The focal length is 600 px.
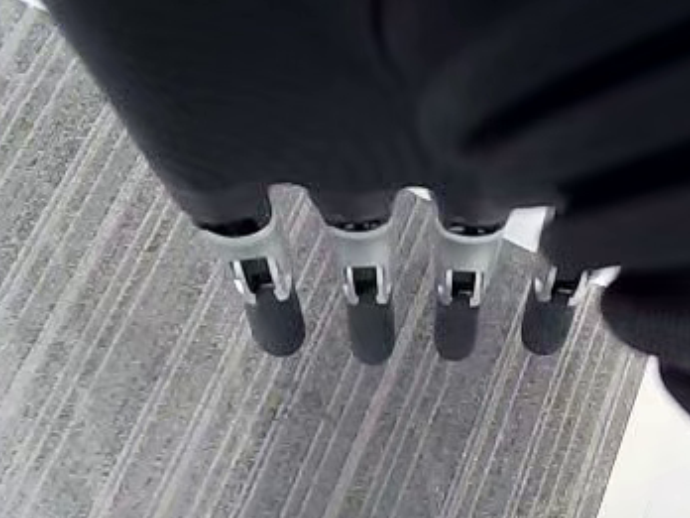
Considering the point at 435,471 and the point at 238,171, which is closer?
the point at 238,171

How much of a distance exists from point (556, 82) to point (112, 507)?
574 mm

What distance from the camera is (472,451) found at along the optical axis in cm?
56.3

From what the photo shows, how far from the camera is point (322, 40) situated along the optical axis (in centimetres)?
7.0

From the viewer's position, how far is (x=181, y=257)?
60.5cm

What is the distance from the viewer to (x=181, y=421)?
0.560 meters

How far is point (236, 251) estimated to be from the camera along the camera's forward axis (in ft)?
0.484

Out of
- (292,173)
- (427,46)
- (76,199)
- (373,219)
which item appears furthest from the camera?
(76,199)

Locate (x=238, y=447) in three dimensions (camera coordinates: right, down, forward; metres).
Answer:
(-0.095, 0.171, 0.556)

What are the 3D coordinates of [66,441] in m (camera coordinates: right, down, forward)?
(-0.234, 0.158, 0.553)

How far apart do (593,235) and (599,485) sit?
0.585 metres

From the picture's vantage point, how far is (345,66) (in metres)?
0.073

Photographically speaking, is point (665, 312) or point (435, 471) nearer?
point (665, 312)

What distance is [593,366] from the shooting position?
23.55 inches

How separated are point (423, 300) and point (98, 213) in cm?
30.4

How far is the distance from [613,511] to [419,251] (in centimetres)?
33.1

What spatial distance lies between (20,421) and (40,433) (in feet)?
0.060

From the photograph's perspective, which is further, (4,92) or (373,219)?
(4,92)

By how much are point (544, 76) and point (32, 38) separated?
27.03 inches

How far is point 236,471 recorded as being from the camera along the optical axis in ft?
1.804

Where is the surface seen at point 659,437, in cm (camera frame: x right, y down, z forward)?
(30.7, 17.2, 52.9)

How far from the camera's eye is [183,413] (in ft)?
1.845

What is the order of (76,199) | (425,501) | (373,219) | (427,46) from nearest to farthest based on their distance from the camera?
(427,46) < (373,219) < (425,501) < (76,199)
